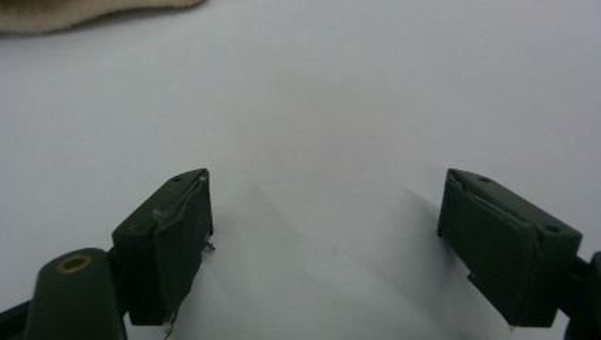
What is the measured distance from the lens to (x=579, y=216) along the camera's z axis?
0.361ft

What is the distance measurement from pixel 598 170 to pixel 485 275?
0.294 feet

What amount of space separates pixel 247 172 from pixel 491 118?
10.4 centimetres

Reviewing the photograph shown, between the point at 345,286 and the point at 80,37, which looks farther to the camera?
the point at 80,37

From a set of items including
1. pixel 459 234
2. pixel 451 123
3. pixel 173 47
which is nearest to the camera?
pixel 459 234

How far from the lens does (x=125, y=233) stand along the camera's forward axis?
60 millimetres

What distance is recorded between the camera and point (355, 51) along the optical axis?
147 millimetres

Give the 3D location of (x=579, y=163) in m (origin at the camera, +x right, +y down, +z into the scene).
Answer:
(0.110, -0.002, 0.120)

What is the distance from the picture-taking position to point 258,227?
10.7 cm

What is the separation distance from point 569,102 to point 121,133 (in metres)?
0.192

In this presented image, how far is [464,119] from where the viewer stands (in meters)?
0.129

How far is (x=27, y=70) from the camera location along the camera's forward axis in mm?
142

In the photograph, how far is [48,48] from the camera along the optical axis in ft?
0.487

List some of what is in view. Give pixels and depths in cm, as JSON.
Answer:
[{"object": "glove", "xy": [72, 16], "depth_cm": 15.4}]

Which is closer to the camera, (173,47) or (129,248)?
(129,248)

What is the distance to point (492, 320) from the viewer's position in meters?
0.095

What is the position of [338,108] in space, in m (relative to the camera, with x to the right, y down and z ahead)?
(0.016, -0.026, 0.131)

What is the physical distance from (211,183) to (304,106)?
0.163 feet
